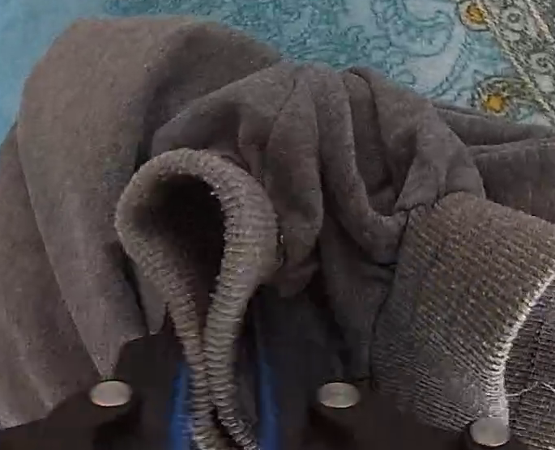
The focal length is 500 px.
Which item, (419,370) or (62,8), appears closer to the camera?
(419,370)

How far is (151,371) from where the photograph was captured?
89 millimetres

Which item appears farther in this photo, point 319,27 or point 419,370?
point 319,27

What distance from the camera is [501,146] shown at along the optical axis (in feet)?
0.426

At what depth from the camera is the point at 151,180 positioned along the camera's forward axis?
0.105 metres

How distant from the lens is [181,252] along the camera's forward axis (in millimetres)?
108

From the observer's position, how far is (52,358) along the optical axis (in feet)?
0.480

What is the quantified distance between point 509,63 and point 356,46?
2.54 inches

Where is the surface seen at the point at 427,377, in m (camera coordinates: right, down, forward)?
(0.035, 0.035, 0.107)

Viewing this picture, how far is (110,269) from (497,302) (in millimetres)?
96

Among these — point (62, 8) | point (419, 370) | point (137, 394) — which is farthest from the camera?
point (62, 8)

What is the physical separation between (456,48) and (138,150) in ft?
0.426

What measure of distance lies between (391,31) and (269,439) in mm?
170

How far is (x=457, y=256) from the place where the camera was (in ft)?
0.347

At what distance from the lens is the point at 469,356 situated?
0.098 metres

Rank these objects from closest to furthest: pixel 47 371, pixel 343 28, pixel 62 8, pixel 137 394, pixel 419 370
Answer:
pixel 137 394
pixel 419 370
pixel 47 371
pixel 343 28
pixel 62 8

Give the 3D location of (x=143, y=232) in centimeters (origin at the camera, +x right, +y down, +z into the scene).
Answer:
(-2.9, 0.2, 10.5)

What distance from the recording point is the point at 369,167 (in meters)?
0.128

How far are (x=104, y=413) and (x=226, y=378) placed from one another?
0.029 m

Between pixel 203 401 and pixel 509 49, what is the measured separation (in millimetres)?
166

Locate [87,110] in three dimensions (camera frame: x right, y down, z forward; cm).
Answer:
(-5.9, -3.5, 14.5)

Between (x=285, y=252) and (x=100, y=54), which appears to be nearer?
(x=285, y=252)

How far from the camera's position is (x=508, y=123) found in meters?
0.145
